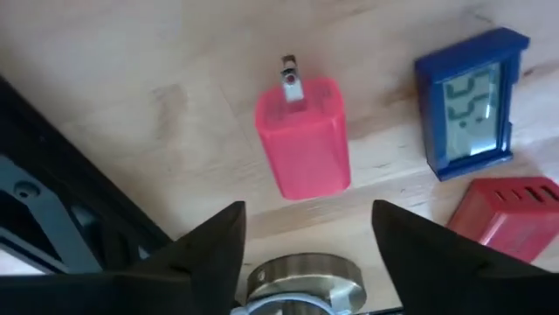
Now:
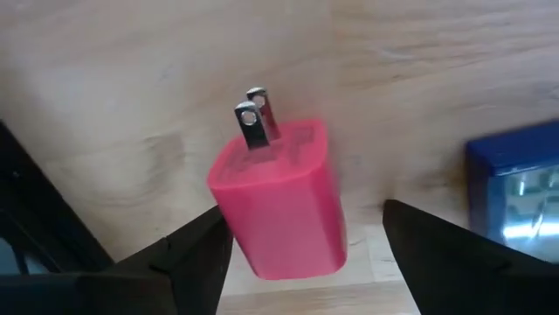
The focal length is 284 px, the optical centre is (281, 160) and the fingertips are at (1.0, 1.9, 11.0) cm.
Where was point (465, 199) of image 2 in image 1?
[417, 108]
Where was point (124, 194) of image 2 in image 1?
[136, 143]
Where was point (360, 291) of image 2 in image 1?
[342, 198]
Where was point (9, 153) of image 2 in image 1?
[30, 117]
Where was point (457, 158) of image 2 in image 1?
[408, 76]
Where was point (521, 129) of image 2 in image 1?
[454, 45]
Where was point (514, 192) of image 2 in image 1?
[449, 96]
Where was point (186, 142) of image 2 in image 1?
[186, 89]
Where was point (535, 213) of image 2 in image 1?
[467, 111]
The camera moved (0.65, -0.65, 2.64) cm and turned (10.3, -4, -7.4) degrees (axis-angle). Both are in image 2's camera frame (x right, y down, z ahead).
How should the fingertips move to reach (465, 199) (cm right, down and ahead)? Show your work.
Same point in image 1: (417, 108)
Lens distortion: small
Without the rotation = (417, 108) rotated by (-10.3, 4, 7.4) degrees = (443, 178)
Disparity in x = 443 - 465 = -22 px
Pixels from centre = 443 - 281 = 162 px
Depth = (focal length × move right - pixels from centre × move ahead) / disparity = (284 × 0.65 - 162 × 2.64) / (-22) = (184.6 - 427.68) / (-22) = -243.08 / (-22) = 11.0 cm
Right of the camera = (x - centre x) × depth / focal length = (465 - 281) × 11.0 / 284 = 7.1 cm
Down from the camera = (y - centre y) × depth / focal length = (199 - 160) × 11.0 / 284 = 1.5 cm
From the fingertips = (right, down, depth) - fingertips = (7.1, 1.5, 11.0) - (1.0, 1.9, 11.0) = (6.1, -0.4, 0.0) cm
Is that point where the fingertips would close? no
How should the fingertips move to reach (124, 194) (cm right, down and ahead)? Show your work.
Same point in image 1: (136, 143)
Lens distortion: small
Without the rotation = (136, 143) rotated by (-10.3, 4, 7.4) degrees = (160, 177)
Disparity in x = 160 - 124 = 36 px
Pixels from centre = 160 - 281 = -121 px
Depth = (focal length × move right - pixels from centre × move ahead) / disparity = (284 × 0.65 - (-121) × 2.64) / 36 = (184.6 - (-319.44)) / 36 = 504.04 / 36 = 14.0 cm
Right of the camera = (x - centre x) × depth / focal length = (124 - 281) × 14.0 / 284 = -7.7 cm
Down from the camera = (y - centre y) × depth / focal length = (194 - 160) × 14.0 / 284 = 1.7 cm
From the fingertips = (right, down, depth) - fingertips = (-7.7, 1.7, 14.0) - (1.0, 1.9, 11.0) = (-8.7, -0.2, 3.0) cm
Is that point where the fingertips would close? no
